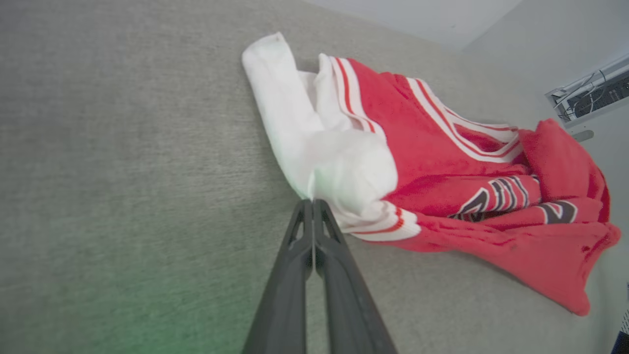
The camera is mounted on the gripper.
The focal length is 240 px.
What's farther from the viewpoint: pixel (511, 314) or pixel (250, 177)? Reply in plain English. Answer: Between pixel (511, 314) and pixel (250, 177), the one lying at greater depth is pixel (511, 314).
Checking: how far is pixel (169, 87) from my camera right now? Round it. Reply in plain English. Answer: The distance from the camera to pixel (169, 87) is 17 cm.
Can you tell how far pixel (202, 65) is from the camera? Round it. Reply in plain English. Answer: The estimated depth of pixel (202, 65) from the camera is 19 cm.
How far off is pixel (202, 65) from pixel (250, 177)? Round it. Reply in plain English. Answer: Straight-line distance, pixel (250, 177) to pixel (202, 65): 10 cm.
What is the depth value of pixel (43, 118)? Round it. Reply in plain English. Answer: In camera coordinates, pixel (43, 118) has a depth of 13 cm.
